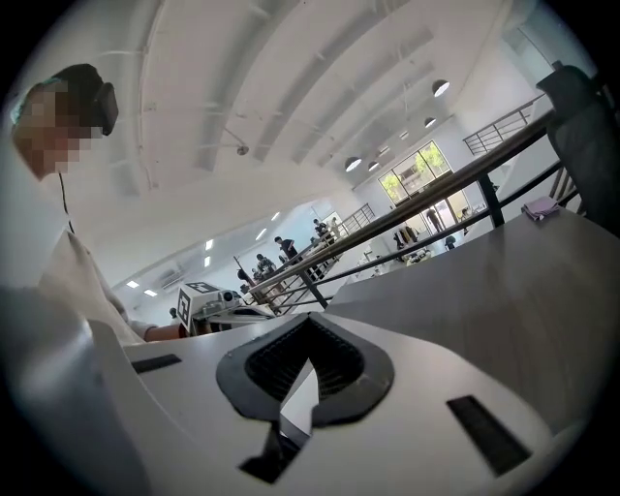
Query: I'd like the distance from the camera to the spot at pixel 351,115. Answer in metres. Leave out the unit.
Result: 3.36
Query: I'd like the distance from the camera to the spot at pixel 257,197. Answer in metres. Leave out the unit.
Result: 3.10
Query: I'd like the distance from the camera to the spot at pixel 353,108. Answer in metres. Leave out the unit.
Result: 3.06
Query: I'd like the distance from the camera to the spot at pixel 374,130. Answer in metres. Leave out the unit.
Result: 4.34
